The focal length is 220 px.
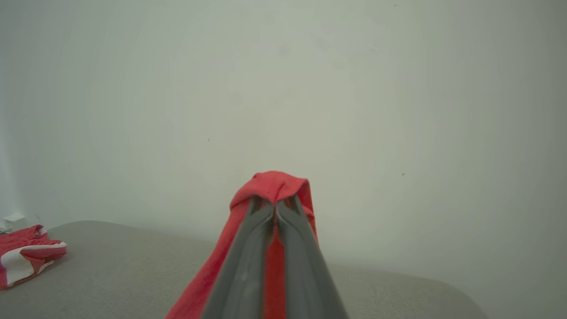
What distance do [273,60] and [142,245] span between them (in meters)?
0.586

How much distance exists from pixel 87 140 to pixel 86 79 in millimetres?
212

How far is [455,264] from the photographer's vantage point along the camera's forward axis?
60.1cm

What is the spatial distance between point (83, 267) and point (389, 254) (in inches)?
29.31

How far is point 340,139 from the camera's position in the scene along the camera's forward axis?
602 mm

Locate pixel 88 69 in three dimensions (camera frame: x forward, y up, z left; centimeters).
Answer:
(71.0, 36.7, 67.7)

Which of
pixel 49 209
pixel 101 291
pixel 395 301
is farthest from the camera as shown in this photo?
pixel 49 209

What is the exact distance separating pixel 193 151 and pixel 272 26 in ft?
1.416

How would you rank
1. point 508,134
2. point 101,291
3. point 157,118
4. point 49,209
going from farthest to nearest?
point 49,209 → point 157,118 → point 508,134 → point 101,291

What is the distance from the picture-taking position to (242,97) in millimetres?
633

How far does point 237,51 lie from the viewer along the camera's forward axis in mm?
612

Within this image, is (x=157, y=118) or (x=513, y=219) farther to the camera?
(x=157, y=118)

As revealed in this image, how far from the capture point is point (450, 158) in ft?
1.833

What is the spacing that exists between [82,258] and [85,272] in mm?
56

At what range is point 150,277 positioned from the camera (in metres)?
0.410

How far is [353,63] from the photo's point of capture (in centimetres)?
56.5

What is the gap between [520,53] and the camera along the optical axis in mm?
490

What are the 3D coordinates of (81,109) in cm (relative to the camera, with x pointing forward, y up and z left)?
(74.7, 24.0, 73.5)

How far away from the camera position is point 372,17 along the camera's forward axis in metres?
0.539

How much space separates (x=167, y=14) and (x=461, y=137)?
89.9cm

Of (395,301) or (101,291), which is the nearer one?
(101,291)

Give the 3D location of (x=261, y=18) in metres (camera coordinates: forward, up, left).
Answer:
(0.584, 0.434, 0.065)

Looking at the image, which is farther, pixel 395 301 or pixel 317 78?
pixel 317 78
